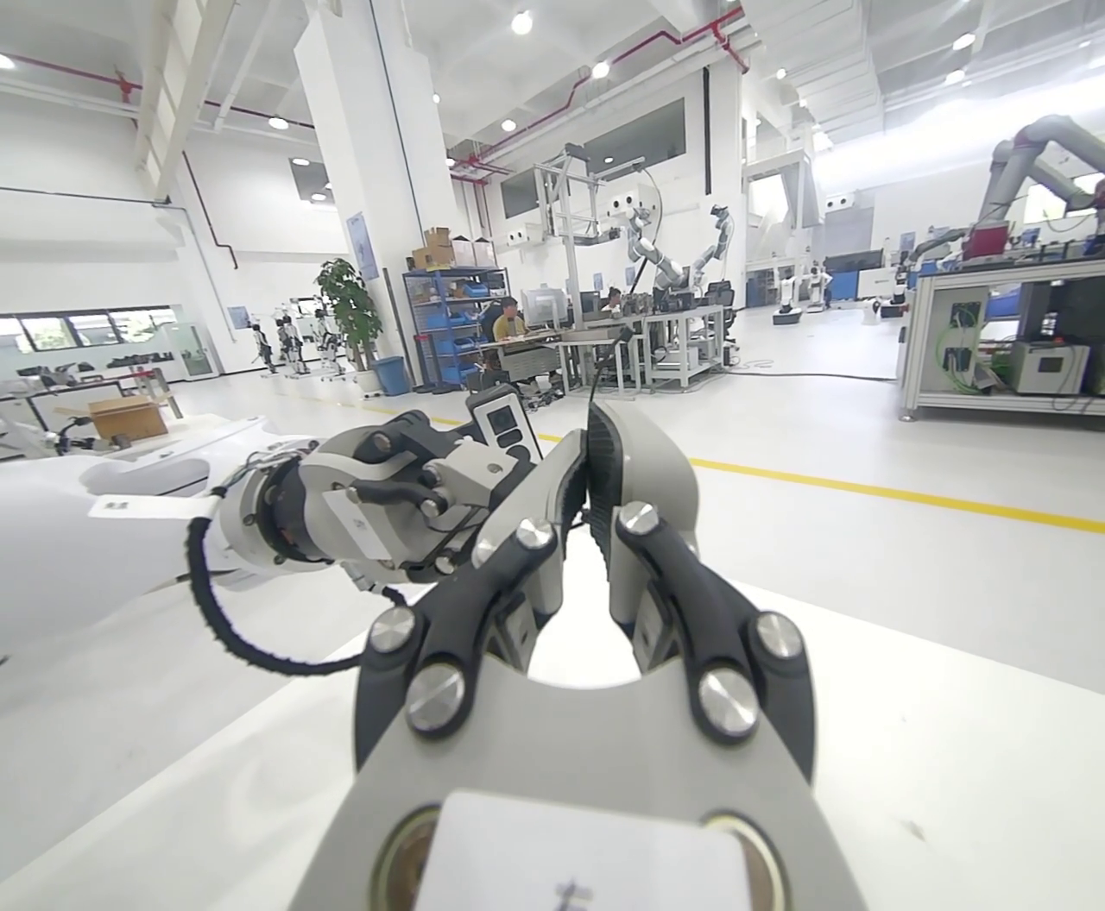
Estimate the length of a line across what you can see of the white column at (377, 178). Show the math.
True size ~ 122.1 cm
Endpoints: (333, 190), (444, 161)
Size in pixels = sqrt((444 - 333)**2 + (190 - 161)**2) = 115 px
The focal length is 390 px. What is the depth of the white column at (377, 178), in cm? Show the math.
Depth = focal length * true size / size in pixels = 390 * 122.1 / 115 = 414.1 cm
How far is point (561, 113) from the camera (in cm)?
617.5
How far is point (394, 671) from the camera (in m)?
0.062
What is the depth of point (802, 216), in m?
5.721
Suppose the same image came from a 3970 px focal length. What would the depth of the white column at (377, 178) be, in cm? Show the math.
Depth = focal length * true size / size in pixels = 3970 * 122.1 / 115 = 4215.1 cm
